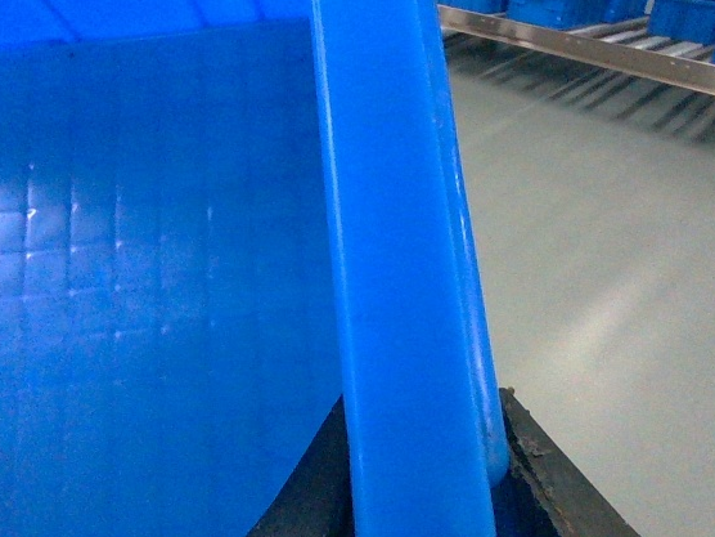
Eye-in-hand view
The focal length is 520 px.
Does the point at column 238, row 269 lie farther from the camera than the point at column 322, row 495? (yes/no)
=> Yes
I want to know how far the point at column 338, row 292 is from the camera. In cm, please.
=> 7.0
Give me the range from the camera to the point at column 133, row 14. In cm, please.
=> 24.9
Which object, the point at column 118, row 524 or the point at column 401, row 226, has more distance to the camera?
=> point at column 118, row 524
What is the distance between the point at column 118, row 524 and the point at column 75, row 201, measured point to point (cm)?
=> 14.8
the depth at the point at column 75, row 201 (cm)?
=> 25.1
